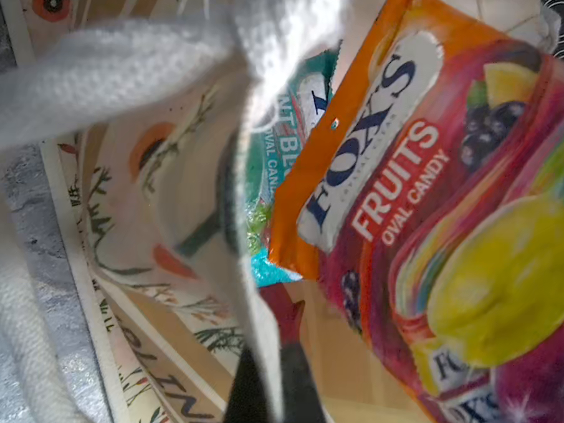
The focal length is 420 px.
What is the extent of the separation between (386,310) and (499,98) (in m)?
0.08

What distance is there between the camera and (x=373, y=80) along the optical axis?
0.16 meters

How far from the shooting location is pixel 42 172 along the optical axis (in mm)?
290

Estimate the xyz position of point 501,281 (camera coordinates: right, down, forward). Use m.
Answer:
(0.062, 0.018, 0.121)

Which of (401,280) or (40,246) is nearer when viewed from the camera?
(401,280)

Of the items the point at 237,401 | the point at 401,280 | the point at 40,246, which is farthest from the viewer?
the point at 40,246

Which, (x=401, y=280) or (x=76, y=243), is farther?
(x=76, y=243)

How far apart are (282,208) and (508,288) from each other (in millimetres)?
93

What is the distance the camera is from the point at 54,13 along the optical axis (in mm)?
300

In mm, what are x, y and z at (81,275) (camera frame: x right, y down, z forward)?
(-140, 40, 301)

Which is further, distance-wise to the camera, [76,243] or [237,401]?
[76,243]

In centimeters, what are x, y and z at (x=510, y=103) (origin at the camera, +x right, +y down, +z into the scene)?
(7.4, -3.3, 13.1)

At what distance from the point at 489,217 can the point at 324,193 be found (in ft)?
0.21

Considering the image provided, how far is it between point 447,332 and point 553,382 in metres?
0.03

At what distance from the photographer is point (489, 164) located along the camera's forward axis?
0.13 metres

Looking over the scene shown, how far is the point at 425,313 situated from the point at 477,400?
2.5 cm

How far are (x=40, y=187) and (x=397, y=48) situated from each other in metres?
0.25

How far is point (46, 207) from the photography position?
29.1cm

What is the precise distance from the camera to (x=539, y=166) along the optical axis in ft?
0.40

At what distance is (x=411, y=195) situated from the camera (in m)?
0.14

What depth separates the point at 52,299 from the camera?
0.29m

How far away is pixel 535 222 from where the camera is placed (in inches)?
4.68

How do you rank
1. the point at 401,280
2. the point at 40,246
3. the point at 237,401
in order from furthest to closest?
1. the point at 40,246
2. the point at 401,280
3. the point at 237,401
